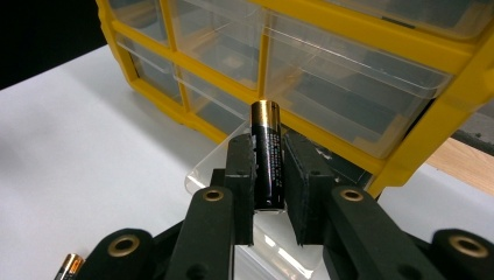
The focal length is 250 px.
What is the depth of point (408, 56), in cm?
13.2
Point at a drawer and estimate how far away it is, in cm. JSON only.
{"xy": [202, 168], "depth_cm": 21.1}
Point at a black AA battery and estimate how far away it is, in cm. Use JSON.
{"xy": [268, 155], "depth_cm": 8.7}
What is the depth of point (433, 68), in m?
0.127
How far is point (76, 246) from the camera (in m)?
0.265
